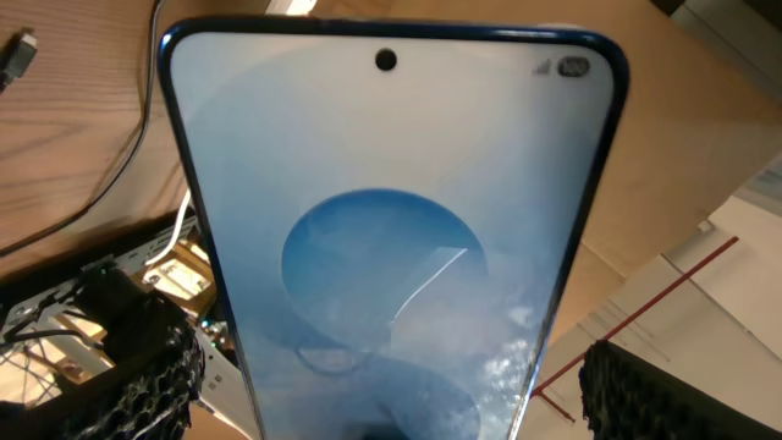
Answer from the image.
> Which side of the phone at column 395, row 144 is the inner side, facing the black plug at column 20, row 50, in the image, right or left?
left
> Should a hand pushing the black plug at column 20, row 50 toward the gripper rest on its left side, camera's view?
yes
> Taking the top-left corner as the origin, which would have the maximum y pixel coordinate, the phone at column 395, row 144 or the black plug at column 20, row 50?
the phone
